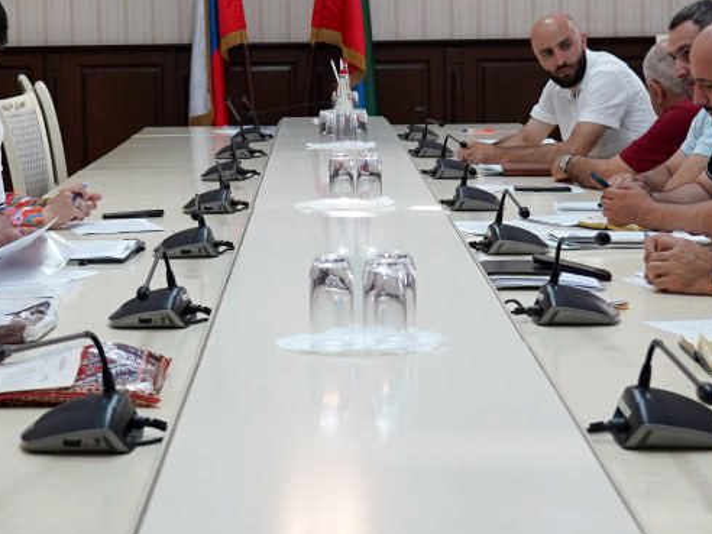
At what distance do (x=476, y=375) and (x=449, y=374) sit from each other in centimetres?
4

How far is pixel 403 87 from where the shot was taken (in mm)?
9098

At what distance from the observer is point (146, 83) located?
29.9 ft

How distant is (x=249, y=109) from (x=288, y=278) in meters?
5.79

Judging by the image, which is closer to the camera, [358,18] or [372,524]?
[372,524]

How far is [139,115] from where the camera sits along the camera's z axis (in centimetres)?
914

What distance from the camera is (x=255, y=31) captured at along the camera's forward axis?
9.13 metres

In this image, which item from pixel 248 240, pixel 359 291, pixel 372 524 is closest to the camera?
pixel 372 524

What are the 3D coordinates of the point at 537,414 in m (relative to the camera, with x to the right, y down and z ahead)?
(0.22, 0.18, 2.15)

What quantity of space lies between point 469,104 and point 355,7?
85 cm

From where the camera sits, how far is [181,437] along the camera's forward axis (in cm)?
205

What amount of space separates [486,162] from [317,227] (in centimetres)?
199

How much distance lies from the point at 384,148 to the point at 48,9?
3265 mm

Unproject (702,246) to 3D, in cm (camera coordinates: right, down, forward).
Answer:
(63, -4, 324)

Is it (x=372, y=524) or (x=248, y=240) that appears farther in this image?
(x=248, y=240)

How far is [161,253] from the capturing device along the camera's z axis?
3.00 meters

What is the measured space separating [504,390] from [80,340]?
708mm

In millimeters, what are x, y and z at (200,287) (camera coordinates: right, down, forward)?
(-283, 37, 3147)

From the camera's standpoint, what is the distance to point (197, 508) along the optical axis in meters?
1.76

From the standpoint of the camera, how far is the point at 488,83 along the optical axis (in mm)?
9109

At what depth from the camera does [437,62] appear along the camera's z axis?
29.8 ft

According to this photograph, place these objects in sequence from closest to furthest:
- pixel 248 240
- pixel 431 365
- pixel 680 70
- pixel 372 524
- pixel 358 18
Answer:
pixel 372 524
pixel 431 365
pixel 248 240
pixel 680 70
pixel 358 18

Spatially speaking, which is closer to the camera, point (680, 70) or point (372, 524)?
point (372, 524)
